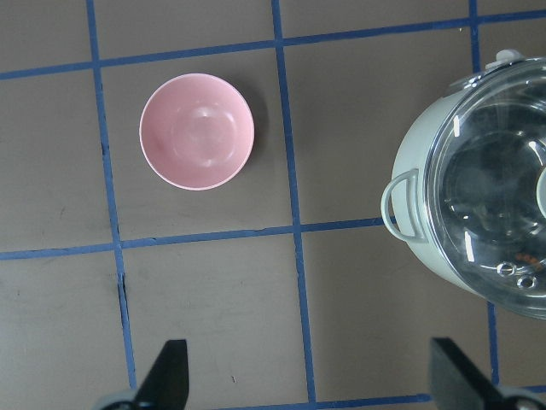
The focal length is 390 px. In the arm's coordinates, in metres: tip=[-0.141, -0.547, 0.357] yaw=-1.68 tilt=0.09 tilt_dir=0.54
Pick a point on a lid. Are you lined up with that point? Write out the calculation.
Lid: at (486, 162)
Where the gripper would land: (300, 241)
Offset right in the image: about 0.211 m
Offset up in the image: about 0.095 m
Image right, in the arm's axes = (cos(yaw), sin(yaw)) = (cos(-1.68), sin(-1.68)) = (-0.109, -0.994)
Image up, in the arm's axes = (-sin(yaw), cos(yaw)) = (0.994, -0.109)
Move = offset right * image right + offset up * image up = 0.211 * (-0.109, -0.994) + 0.095 * (0.994, -0.109) = (0.071, -0.220) m
Goal = tip + move = (-0.141, -0.547) + (0.071, -0.220) = (-0.070, -0.767) m
Distance to move = sqrt(0.071^2 + (-0.220)^2) = 0.231 m
Lined up (within 0.02 m)? 0.231 >= 0.02, so no
